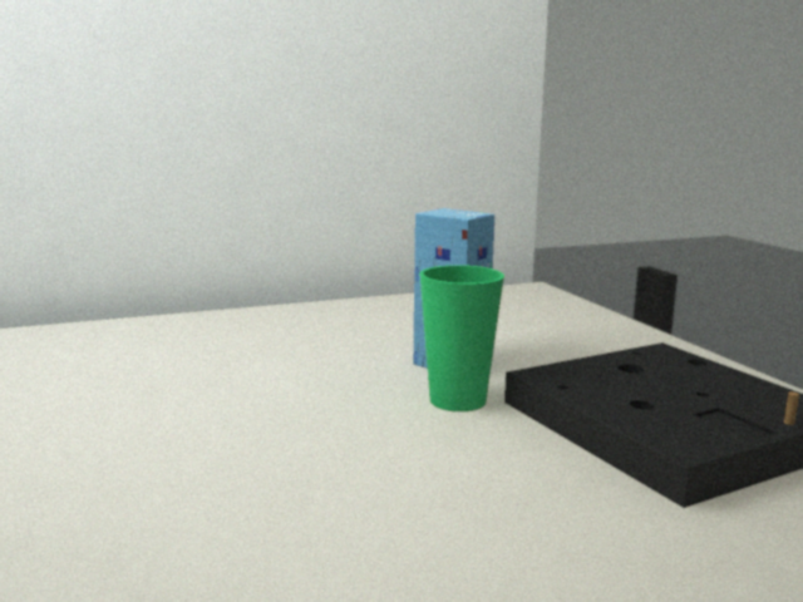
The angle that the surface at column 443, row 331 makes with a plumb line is 5°.
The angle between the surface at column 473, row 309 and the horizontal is 85°.
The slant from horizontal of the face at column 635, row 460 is 90°.
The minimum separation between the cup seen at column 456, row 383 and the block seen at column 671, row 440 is 0.012 m.
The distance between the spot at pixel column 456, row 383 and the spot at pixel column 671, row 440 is 0.177 m.
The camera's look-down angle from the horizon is 15°.
